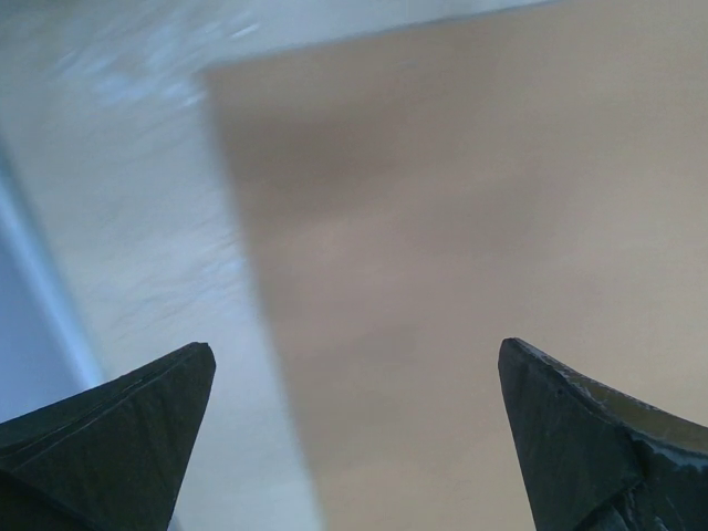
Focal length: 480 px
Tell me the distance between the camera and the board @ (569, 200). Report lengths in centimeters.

22.7

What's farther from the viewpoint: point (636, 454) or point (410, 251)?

point (410, 251)

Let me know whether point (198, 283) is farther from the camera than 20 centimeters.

yes

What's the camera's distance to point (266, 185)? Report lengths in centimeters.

22.7

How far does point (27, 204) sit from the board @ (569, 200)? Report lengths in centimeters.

26.0

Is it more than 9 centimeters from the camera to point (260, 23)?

yes

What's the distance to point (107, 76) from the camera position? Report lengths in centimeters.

21.3

